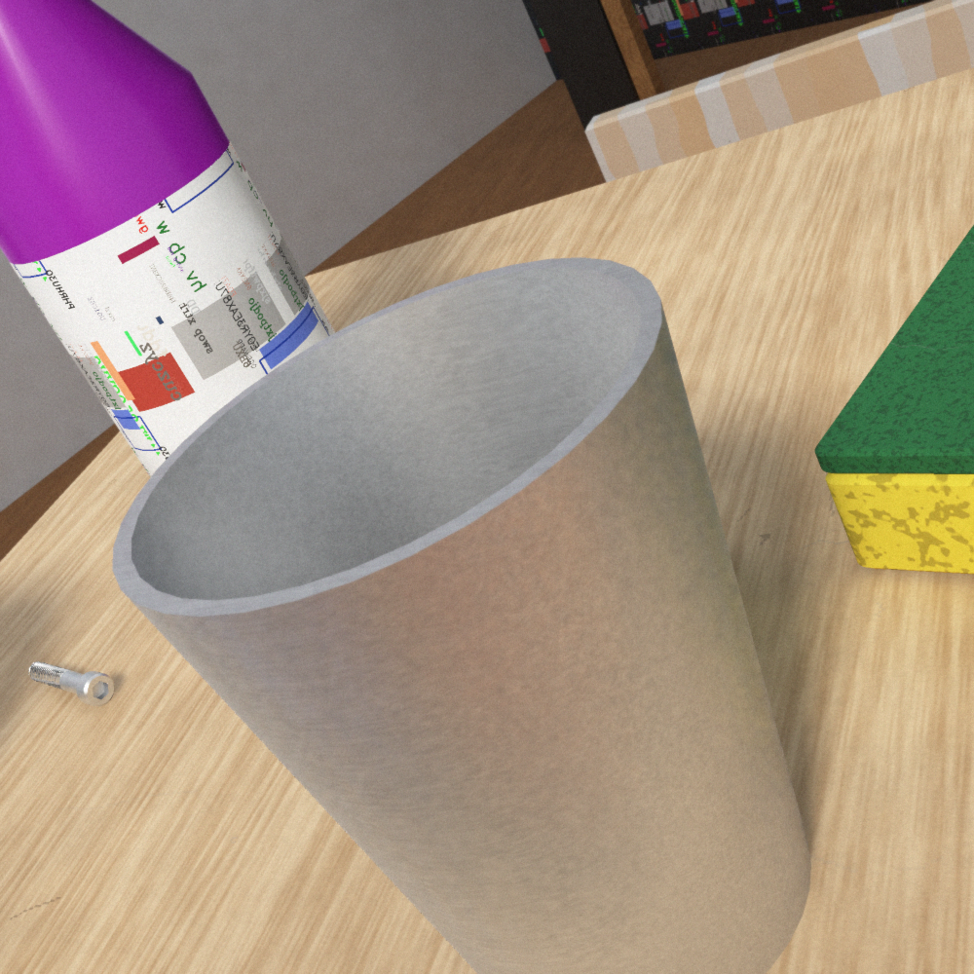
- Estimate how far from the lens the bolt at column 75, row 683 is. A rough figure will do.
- 39 centimeters
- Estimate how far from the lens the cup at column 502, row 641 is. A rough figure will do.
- 17 centimeters
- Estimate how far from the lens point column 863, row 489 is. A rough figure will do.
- 28 centimeters
